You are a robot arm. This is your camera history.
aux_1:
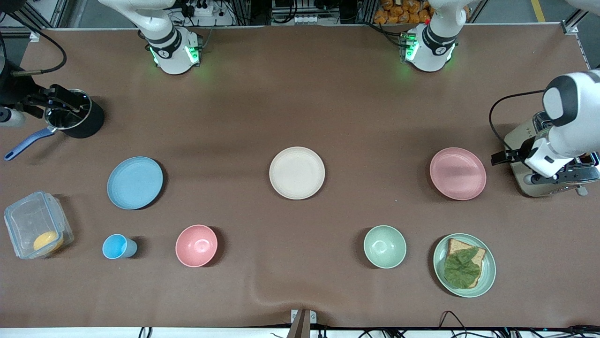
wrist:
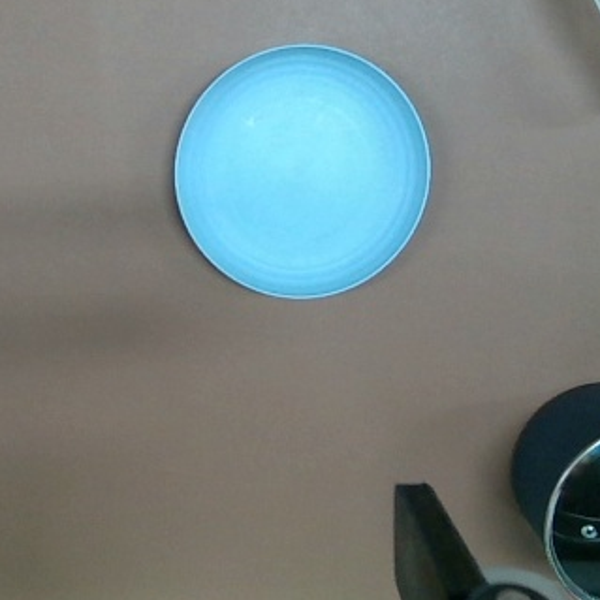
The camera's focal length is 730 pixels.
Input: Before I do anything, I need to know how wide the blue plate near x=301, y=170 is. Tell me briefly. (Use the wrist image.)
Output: Looks like 203 millimetres.
